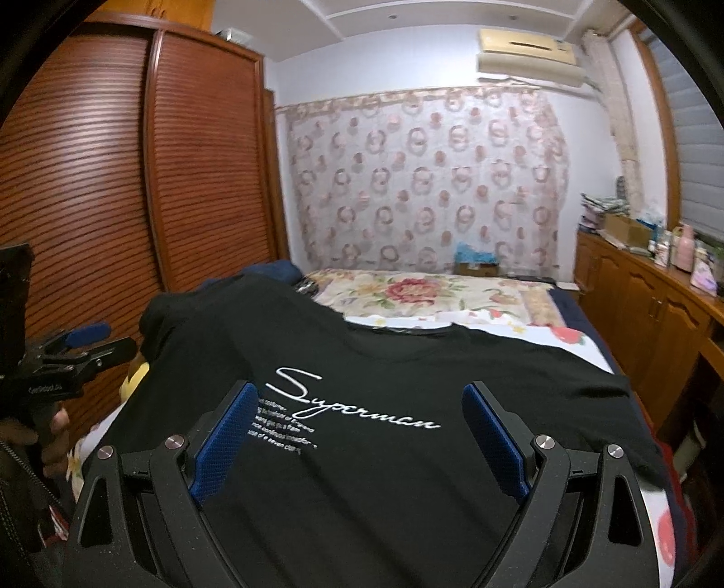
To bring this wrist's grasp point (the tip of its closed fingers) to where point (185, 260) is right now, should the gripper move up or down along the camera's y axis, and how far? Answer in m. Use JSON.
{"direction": "up", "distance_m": 0.213}

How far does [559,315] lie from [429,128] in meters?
1.564

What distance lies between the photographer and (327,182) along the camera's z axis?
2.095m

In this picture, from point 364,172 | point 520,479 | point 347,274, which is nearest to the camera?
point 520,479

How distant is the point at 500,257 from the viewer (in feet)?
6.198

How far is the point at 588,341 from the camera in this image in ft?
1.144

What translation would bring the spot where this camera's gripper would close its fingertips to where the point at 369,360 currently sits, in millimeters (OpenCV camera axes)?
(12, 35, 249)

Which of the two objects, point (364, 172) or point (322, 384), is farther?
point (364, 172)

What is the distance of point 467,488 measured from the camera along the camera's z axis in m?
0.184

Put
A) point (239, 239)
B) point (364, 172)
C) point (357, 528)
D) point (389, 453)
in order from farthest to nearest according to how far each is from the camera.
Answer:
1. point (364, 172)
2. point (239, 239)
3. point (389, 453)
4. point (357, 528)

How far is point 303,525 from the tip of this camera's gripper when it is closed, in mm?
142

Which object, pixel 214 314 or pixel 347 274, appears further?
pixel 347 274

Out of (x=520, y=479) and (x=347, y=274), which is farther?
(x=347, y=274)

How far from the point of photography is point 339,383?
33.8 cm

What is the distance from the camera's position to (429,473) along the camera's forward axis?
0.677 feet

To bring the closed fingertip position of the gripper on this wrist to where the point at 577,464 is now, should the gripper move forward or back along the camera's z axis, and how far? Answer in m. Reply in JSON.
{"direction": "back", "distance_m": 0.074}

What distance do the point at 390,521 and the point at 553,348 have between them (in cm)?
32.6

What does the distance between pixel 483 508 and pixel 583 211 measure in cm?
223.0

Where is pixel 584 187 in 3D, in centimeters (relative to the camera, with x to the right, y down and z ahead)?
(166.8, -89.0, 145.4)

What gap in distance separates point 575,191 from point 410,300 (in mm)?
1629

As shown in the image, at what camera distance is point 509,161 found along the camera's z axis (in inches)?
63.24

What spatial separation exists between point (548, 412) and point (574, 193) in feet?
6.878

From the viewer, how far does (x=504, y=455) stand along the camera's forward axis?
0.226 ft

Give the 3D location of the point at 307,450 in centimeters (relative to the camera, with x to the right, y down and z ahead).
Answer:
(-5.0, 13.6, 24.2)

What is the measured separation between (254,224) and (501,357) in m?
1.256

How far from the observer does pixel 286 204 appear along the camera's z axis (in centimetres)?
227.1

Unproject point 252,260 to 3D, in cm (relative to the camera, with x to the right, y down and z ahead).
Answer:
(-52.0, -22.6, 128.0)
